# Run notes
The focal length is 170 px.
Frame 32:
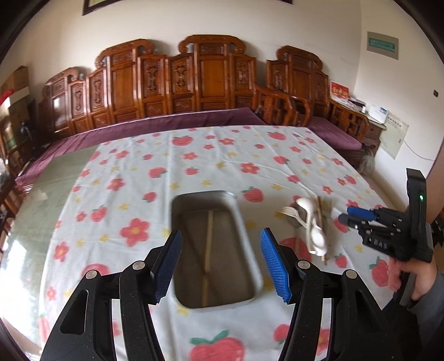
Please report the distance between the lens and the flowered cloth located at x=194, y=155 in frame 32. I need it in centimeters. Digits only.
52.4
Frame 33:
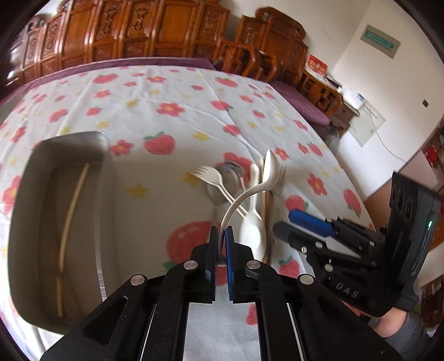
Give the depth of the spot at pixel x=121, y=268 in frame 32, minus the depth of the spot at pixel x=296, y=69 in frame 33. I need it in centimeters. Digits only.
-91.6
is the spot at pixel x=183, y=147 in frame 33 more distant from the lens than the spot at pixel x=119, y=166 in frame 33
Yes
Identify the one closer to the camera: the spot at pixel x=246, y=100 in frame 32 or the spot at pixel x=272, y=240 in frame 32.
spot at pixel x=272, y=240 in frame 32
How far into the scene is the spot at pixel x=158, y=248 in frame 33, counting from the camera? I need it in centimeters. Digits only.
16.3
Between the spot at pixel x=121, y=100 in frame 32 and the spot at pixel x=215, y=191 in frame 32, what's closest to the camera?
spot at pixel x=215, y=191 in frame 32
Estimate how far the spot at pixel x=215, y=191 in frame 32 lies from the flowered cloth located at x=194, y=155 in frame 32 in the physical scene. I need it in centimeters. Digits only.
23.2
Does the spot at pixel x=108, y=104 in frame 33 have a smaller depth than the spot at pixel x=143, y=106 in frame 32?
Yes
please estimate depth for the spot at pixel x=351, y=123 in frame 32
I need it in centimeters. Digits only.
108.0
